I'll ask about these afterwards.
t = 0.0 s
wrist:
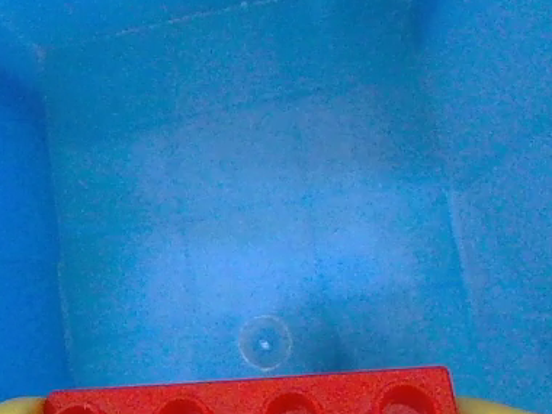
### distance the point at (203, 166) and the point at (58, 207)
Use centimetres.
Close to 5.1 cm.

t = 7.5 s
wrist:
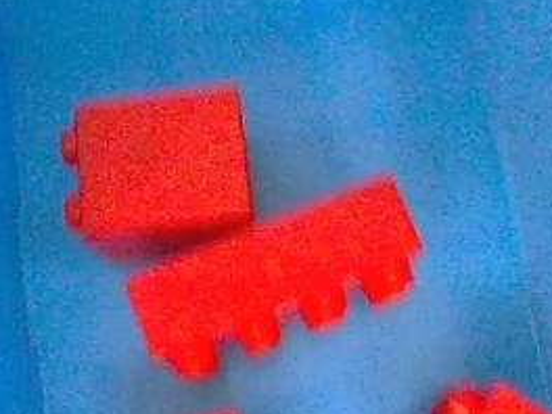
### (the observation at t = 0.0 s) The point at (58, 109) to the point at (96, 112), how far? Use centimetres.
About 1.4 cm, straight-line.

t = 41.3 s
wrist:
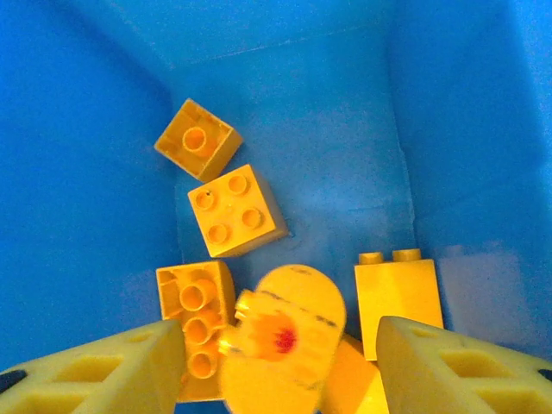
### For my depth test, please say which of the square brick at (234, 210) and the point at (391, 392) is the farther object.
I'd go with the square brick at (234, 210).

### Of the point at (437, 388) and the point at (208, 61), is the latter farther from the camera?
Yes.

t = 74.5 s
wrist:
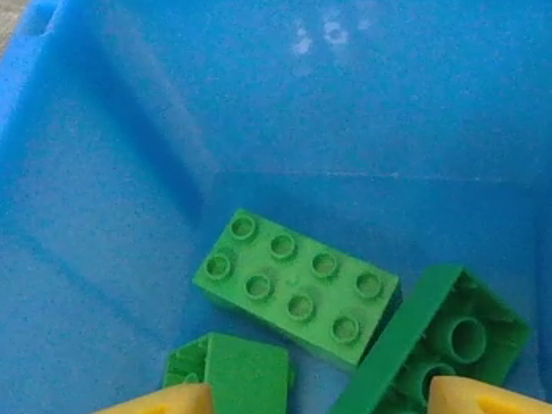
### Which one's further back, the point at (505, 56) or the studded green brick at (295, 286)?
The studded green brick at (295, 286), it's more distant.

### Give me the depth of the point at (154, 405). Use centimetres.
The camera is 8.5 cm from the point at (154, 405).

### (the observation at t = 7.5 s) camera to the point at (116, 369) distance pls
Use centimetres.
20.2 cm, roughly.

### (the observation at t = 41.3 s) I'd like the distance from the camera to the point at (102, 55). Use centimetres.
Roughly 15.2 cm.

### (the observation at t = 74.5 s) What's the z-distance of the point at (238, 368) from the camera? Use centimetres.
Depth: 19.3 cm.

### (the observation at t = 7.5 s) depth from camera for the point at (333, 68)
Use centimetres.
22.3 cm.

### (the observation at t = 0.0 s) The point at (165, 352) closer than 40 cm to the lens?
Yes.

